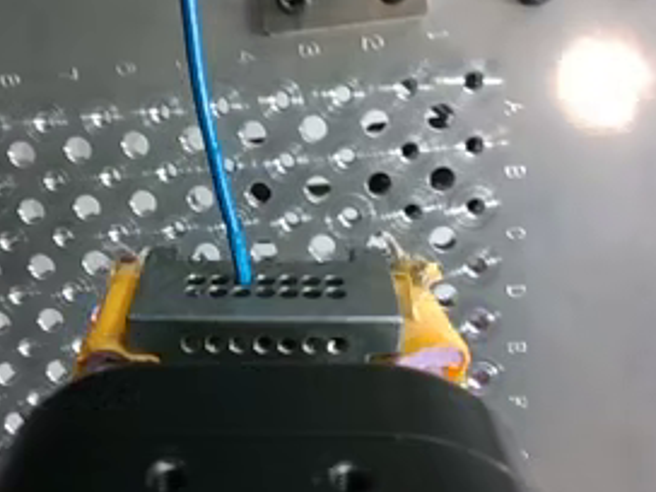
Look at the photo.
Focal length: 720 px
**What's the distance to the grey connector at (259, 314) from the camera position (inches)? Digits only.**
4.3

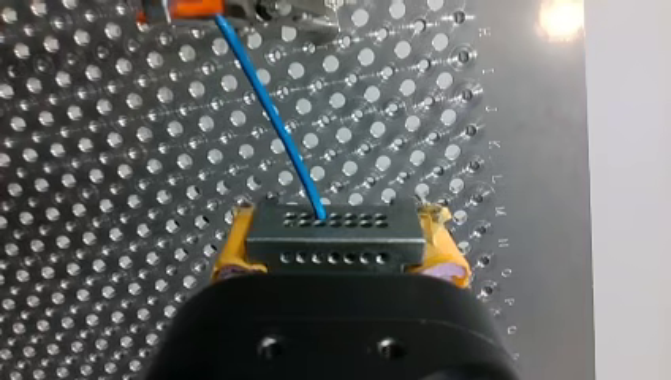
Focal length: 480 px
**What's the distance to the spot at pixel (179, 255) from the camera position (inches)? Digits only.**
12.7

